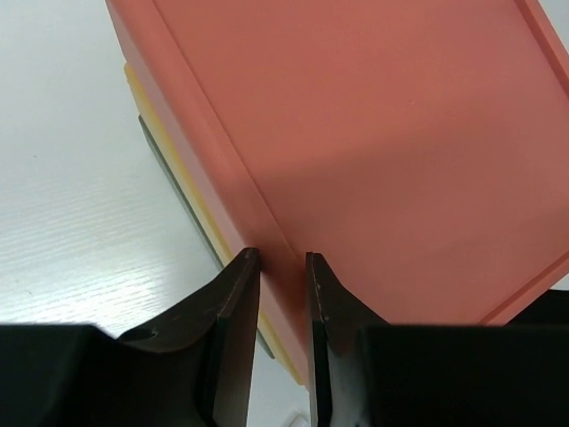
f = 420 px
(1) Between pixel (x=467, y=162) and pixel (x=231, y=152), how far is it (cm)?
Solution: 10.2
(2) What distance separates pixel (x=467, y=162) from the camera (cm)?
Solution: 17.7
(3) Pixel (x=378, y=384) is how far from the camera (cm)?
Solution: 3.1
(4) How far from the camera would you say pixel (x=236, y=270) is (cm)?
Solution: 12.1
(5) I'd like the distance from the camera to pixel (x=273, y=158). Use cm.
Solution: 15.5
